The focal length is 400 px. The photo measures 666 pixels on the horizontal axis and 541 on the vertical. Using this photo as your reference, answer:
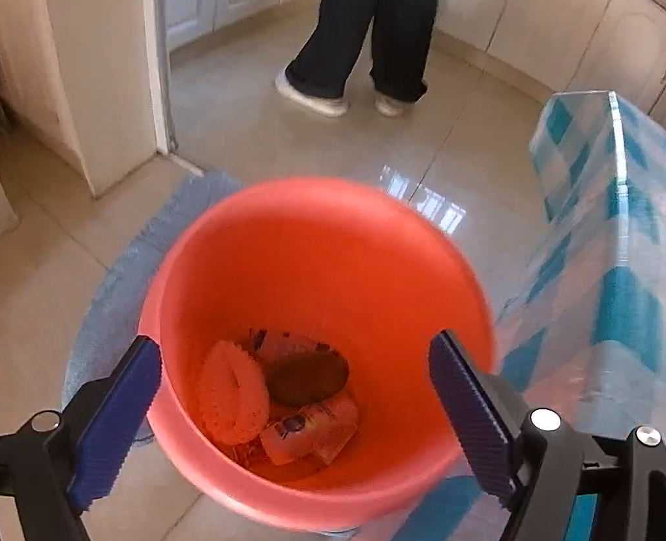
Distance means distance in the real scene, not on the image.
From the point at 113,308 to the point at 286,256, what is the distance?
0.440ft

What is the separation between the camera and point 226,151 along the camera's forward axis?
0.98 metres

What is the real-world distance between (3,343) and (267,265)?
0.67 metres

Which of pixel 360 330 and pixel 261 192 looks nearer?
pixel 261 192

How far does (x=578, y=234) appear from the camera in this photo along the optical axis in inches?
11.01

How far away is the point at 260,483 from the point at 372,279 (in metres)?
0.19

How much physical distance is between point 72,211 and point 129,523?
2.246 ft

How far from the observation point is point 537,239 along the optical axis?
1067 mm

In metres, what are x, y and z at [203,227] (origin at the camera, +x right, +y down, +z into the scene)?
(-0.078, -0.025, 0.231)

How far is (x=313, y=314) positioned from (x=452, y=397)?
0.991ft

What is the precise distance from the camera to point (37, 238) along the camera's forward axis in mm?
720

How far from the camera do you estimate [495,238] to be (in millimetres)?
1029

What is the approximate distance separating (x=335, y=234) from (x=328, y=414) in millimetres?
179

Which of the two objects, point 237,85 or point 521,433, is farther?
point 237,85

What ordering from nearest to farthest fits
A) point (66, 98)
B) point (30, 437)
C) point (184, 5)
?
point (30, 437) → point (66, 98) → point (184, 5)

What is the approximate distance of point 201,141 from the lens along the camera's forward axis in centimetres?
98.1

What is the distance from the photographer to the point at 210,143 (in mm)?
982

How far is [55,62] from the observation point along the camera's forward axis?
1.700 ft

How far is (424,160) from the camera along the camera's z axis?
1.13 m

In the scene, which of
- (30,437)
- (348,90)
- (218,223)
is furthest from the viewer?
(348,90)

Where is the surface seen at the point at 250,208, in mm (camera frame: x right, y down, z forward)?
(-53, -40, 254)

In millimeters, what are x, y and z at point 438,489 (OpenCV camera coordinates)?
(64, 130, 206)

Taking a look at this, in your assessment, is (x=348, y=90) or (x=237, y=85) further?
(x=348, y=90)
